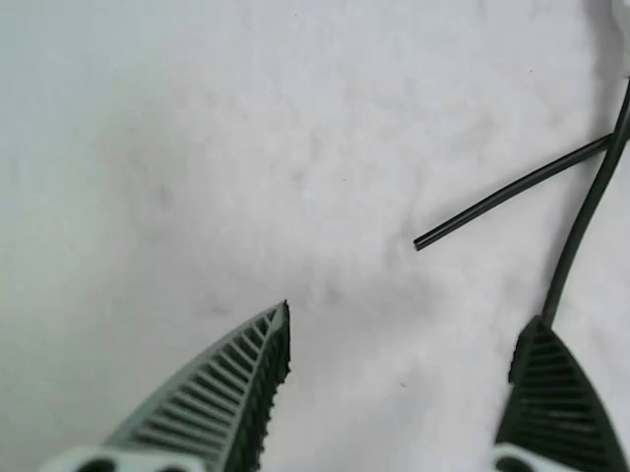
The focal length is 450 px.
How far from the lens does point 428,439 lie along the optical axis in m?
0.14

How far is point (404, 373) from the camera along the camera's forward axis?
13.8 centimetres

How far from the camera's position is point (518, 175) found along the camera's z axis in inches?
5.44

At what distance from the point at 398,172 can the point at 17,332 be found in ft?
0.48

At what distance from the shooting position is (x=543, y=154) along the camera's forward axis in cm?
13.7

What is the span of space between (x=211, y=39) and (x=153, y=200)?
0.06 m

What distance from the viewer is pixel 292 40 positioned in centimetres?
15.7

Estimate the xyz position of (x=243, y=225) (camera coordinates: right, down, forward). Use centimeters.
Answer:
(-2.1, -0.2, 15.2)

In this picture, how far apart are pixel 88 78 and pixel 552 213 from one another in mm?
169

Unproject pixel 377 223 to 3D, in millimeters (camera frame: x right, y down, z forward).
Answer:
(23, -2, 144)

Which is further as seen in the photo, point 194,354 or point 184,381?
point 194,354

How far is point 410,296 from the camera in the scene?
5.51 inches

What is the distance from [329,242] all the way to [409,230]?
0.03 m

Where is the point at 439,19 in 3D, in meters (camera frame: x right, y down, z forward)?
(0.044, -0.070, 0.148)

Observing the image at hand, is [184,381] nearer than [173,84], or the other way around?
[184,381]

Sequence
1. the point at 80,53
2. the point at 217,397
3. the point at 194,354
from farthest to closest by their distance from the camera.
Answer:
the point at 80,53
the point at 194,354
the point at 217,397

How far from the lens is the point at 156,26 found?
0.548ft

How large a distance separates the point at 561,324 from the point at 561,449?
0.06 meters

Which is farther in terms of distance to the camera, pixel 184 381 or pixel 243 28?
pixel 243 28

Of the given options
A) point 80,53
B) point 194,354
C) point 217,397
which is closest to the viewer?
point 217,397

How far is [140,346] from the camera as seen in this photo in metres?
0.15

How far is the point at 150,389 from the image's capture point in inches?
5.96

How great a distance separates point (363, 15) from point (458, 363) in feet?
0.39
